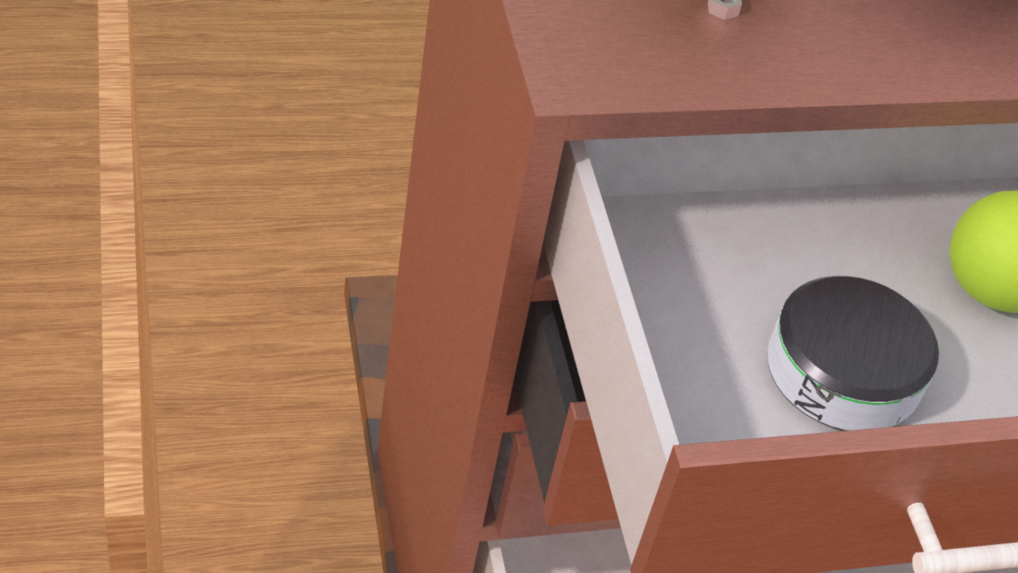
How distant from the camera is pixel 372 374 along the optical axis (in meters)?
1.477

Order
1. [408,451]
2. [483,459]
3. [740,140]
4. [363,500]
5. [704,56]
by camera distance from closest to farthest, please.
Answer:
[704,56] < [740,140] < [483,459] < [408,451] < [363,500]

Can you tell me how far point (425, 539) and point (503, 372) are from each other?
292 millimetres

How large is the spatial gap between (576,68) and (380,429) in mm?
637

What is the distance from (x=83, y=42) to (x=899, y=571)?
2.258 meters

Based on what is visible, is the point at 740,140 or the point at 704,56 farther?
the point at 740,140

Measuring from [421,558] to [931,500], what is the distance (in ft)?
1.796

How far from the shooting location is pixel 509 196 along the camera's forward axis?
0.854m

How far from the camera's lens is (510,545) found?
1202 mm

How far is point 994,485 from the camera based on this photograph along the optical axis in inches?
29.37

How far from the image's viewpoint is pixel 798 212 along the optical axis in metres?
0.943

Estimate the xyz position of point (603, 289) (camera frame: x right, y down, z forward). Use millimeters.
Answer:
(46, 1, 790)

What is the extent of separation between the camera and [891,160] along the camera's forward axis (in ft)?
3.131

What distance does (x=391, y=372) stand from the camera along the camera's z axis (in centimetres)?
130.7

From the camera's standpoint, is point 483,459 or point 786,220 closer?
point 786,220

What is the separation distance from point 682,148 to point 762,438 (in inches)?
10.18

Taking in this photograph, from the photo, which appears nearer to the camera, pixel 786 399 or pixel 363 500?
pixel 786 399

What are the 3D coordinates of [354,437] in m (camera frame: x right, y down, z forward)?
(-0.245, 0.239, 2.545)

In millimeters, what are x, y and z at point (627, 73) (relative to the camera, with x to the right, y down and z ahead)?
(61, -108, 819)

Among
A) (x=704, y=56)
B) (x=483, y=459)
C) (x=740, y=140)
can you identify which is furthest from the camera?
(x=483, y=459)

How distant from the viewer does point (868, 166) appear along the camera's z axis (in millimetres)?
955

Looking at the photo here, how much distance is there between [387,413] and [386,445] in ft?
0.115

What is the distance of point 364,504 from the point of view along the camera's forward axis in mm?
2464
